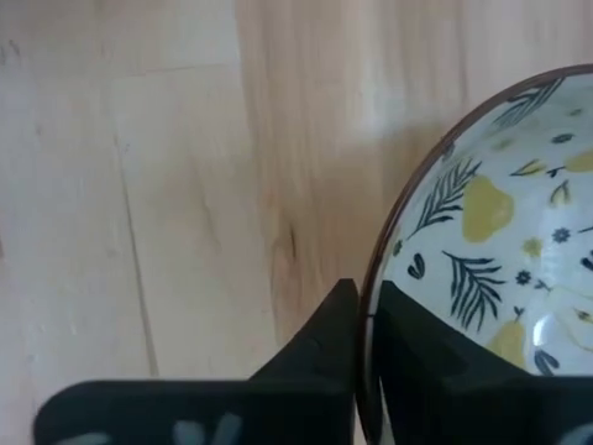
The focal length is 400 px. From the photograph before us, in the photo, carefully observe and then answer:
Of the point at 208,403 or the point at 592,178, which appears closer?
the point at 208,403

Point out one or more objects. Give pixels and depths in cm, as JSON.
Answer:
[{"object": "held bowl", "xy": [571, 247], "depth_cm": 13.0}]

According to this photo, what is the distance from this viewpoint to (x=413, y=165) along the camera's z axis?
0.136m

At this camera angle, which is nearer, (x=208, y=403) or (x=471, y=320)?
(x=208, y=403)

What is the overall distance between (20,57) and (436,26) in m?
0.134

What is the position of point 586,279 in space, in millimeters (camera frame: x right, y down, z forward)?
(101, 20, 131)

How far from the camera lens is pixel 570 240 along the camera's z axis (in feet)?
0.425

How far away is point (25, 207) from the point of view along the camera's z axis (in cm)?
13.7

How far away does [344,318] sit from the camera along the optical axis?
0.260 ft

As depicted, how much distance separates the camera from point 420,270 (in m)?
0.121

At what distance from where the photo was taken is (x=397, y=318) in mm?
79

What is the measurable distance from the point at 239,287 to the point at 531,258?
4.00 inches

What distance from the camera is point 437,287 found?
4.91 inches

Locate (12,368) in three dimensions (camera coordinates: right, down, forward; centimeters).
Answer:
(-9.7, 5.0, 14.3)

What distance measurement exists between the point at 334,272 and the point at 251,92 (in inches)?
2.64

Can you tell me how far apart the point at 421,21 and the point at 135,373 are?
0.511ft

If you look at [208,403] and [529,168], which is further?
[529,168]

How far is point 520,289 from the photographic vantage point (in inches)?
5.23
